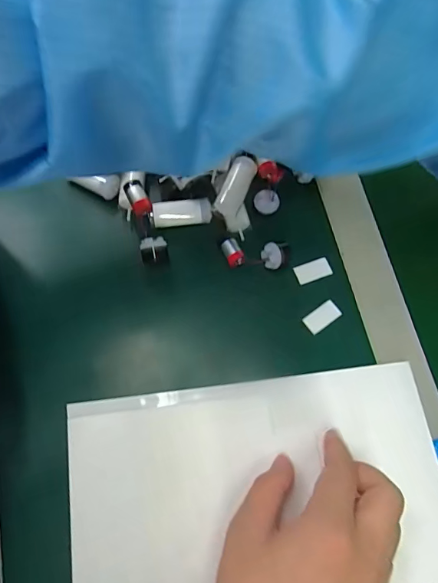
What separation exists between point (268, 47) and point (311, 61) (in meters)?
0.023

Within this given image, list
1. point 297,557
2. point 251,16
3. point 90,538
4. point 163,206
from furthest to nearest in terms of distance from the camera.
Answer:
point 163,206
point 90,538
point 297,557
point 251,16

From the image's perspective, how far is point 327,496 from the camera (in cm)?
24.2

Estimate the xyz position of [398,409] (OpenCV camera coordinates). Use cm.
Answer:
(13.2, 8.7, 31.3)

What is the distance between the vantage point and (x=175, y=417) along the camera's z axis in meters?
0.315

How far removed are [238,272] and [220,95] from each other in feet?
0.592

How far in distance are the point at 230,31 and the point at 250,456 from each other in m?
0.264

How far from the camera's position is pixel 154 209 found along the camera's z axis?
354 millimetres

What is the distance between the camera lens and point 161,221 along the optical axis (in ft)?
1.174

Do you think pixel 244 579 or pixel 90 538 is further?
pixel 90 538

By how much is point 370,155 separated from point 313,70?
0.283ft

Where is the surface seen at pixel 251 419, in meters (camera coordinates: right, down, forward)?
(0.024, 0.095, 0.314)

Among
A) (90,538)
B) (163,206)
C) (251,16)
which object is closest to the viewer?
(251,16)

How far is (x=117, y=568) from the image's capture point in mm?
288

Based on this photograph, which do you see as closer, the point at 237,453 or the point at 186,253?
the point at 237,453

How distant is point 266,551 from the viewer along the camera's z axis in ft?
0.735

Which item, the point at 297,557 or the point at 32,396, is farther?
the point at 32,396

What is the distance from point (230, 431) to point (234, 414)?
13 mm

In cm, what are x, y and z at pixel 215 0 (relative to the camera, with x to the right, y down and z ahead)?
(-0.1, -12.5, 18.6)

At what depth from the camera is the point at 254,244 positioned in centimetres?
35.9

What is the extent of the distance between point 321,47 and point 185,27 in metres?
0.069

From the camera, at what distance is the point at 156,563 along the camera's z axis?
0.289 metres

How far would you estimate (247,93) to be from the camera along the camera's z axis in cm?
21.5
